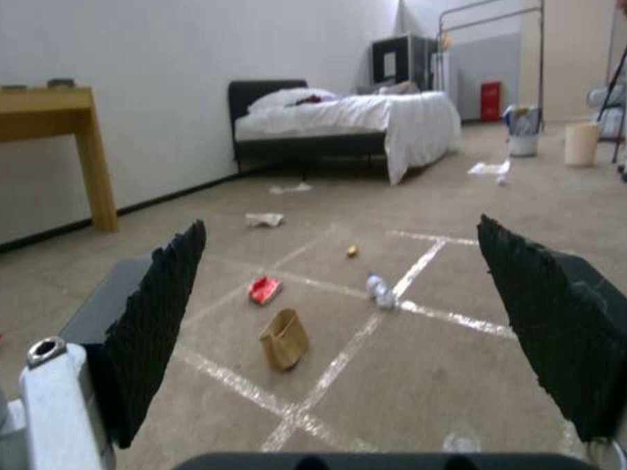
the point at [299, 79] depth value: 4.601 m
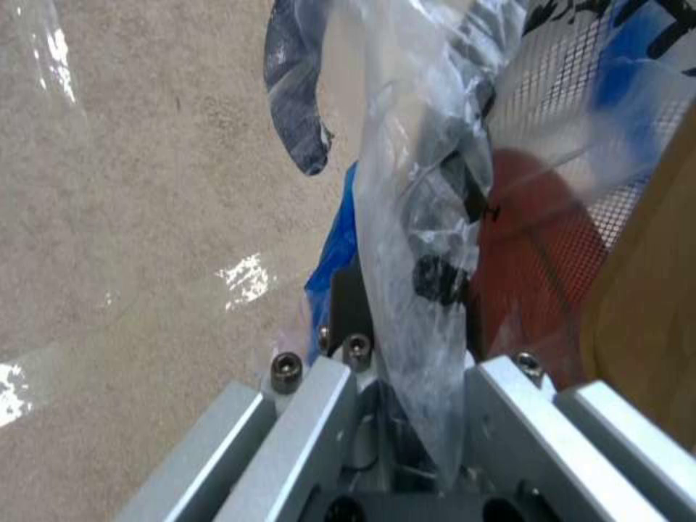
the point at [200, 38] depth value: 0.505 m
